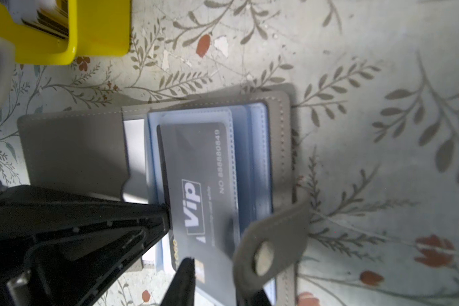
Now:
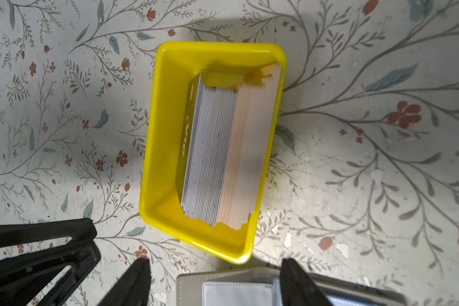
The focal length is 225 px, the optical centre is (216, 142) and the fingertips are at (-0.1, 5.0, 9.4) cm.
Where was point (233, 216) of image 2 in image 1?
out of view
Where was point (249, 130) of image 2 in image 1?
out of view
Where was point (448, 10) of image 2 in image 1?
out of view
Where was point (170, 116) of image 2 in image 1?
out of view
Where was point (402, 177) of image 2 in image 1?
out of view
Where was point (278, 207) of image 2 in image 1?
[152, 18]
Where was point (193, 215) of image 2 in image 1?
[19, 17]
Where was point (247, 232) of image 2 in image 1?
[68, 16]
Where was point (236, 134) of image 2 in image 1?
out of view
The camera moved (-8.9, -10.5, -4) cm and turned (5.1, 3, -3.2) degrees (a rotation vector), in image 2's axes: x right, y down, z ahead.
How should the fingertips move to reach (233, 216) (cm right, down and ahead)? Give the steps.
Match in image 1: out of view, so can't triangulate
Depth by eye ~ 14.2 cm
Right of the camera ~ 1.1 cm
Down from the camera ~ 4.4 cm
From the fingertips = (right, down, depth) - fingertips = (1.1, 4.4, 14.2) - (-0.1, 5.0, 9.4) = (1.2, -0.6, 4.8) cm
Would the fingertips close on that exact spot? no
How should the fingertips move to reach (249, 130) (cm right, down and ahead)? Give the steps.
Match in image 1: out of view, so can't triangulate
Depth by eye ~ 13.6 cm
Right of the camera = (x - centre x) * depth / focal length = (249 - 216) * 13.6 / 225 = 2.0 cm
Down from the camera = (y - centre y) * depth / focal length = (130 - 142) * 13.6 / 225 = -0.7 cm
From the fingertips = (right, down, depth) - fingertips = (2.0, -0.7, 13.6) - (-0.1, 5.0, 9.4) = (2.1, -5.7, 4.2) cm
Would the fingertips close on that exact spot? no
